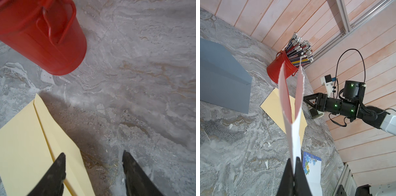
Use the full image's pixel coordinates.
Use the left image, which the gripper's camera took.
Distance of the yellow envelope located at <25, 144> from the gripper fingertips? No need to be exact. 15 centimeters
